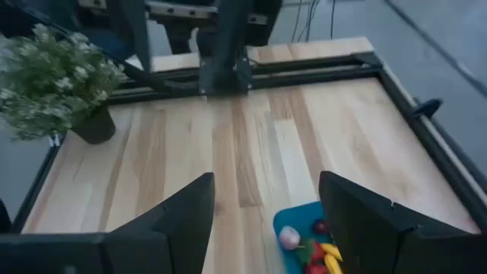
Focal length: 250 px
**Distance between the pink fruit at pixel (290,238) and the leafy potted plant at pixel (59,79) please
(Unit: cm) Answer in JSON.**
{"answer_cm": 41.6}

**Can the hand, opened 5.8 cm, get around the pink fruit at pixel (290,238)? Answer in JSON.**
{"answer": true}

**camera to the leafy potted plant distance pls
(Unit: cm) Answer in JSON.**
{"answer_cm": 37.0}

